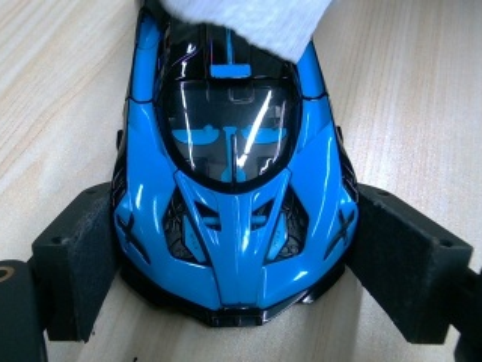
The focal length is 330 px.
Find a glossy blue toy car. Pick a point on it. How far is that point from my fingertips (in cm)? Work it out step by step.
Where the fingertips would meet: at (231, 202), depth ≈ 11.4 cm
Glossy blue toy car: at (235, 213), depth ≈ 8.7 cm
Forward = object depth − fingertip depth = 8.7 − 11.4 = -2.7 cm
Right of the fingertips ≈ -0.1 cm
Down from the fingertips ≈ 0.1 cm
Distance = √(forward² + right² + down²) = √((-2.7)² + (-0.1)² + 0.1²) = 2.7 cm
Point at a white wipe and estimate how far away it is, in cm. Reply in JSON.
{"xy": [277, 23], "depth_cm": 9.4}
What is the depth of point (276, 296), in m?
0.083
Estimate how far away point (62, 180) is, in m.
0.117
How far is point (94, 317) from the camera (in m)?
0.074
